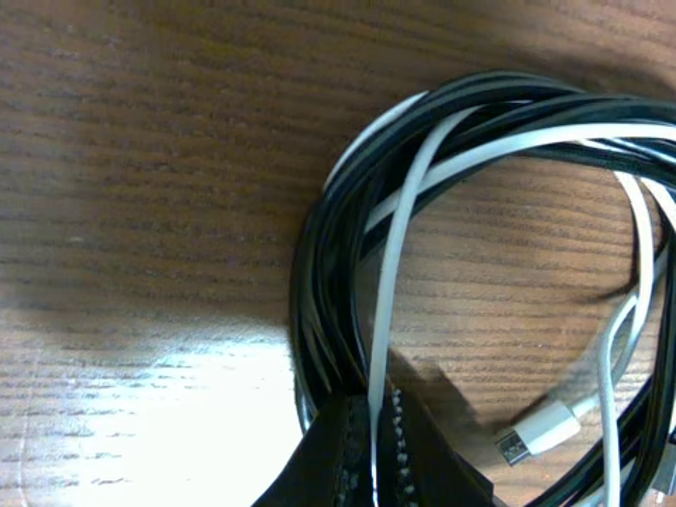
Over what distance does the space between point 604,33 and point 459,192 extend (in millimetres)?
53

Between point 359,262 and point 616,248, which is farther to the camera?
point 616,248

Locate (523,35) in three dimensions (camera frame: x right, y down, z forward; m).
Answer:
(0.042, -0.050, 0.101)

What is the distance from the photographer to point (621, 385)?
0.140 m

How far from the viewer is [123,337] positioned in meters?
0.101

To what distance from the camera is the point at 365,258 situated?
103 millimetres

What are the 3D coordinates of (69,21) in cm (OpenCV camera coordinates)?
(-4.6, -4.0, 8.3)

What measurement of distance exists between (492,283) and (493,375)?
0.096 ft

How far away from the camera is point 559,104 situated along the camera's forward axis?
0.098 metres

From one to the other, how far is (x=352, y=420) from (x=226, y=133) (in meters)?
0.061

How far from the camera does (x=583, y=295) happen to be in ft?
0.411

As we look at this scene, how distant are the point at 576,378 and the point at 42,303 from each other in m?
0.141

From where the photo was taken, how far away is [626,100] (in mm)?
99

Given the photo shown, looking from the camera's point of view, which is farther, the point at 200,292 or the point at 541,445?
the point at 541,445

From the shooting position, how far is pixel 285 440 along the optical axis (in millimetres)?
118

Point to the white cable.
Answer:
(387, 282)

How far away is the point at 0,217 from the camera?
9.0 centimetres

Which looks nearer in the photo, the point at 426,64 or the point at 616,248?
the point at 426,64
